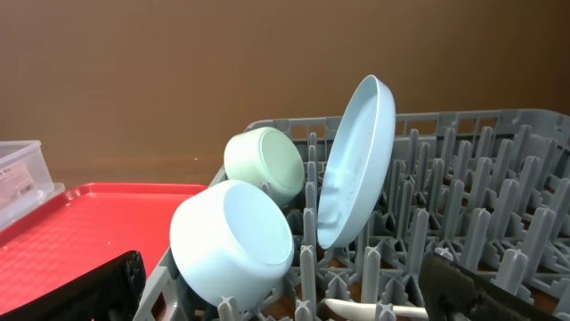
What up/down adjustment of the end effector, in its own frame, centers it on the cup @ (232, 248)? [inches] down by 3.2 in
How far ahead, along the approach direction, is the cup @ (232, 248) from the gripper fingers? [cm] 10.1 cm
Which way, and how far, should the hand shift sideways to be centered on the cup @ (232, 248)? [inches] left by 1.5 in
